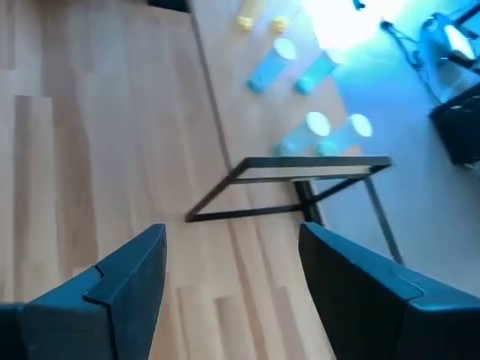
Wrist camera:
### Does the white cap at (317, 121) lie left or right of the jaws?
Right

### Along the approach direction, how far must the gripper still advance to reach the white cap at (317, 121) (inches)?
8 in

